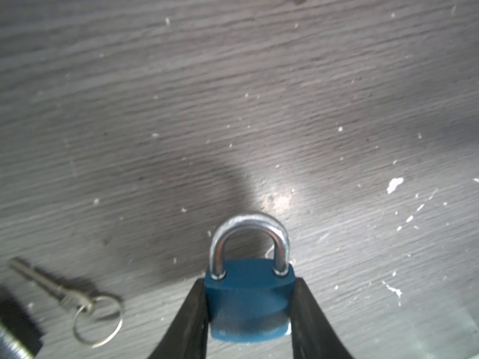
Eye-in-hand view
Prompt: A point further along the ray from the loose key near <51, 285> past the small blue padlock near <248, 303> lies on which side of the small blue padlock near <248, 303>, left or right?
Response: Right

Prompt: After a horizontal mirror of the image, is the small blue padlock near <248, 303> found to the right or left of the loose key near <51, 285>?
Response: Left

